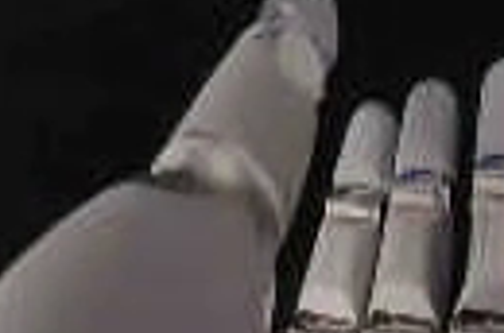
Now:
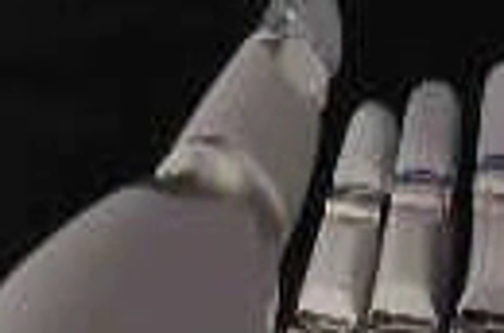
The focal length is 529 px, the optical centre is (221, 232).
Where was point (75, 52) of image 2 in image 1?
[80, 38]
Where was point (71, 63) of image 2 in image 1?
[76, 50]
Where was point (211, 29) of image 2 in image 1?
[215, 15]
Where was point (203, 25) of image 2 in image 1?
[207, 11]
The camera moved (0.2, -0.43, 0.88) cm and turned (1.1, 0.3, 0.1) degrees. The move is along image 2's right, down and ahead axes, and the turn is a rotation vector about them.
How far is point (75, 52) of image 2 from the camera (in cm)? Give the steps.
Same point in image 1: (80, 38)
Lens distortion: too large to triangulate
Estimated depth ≈ 83.0 cm
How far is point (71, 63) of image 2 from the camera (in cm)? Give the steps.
Same point in image 1: (76, 50)
Lens distortion: too large to triangulate
Estimated depth ≈ 82.6 cm
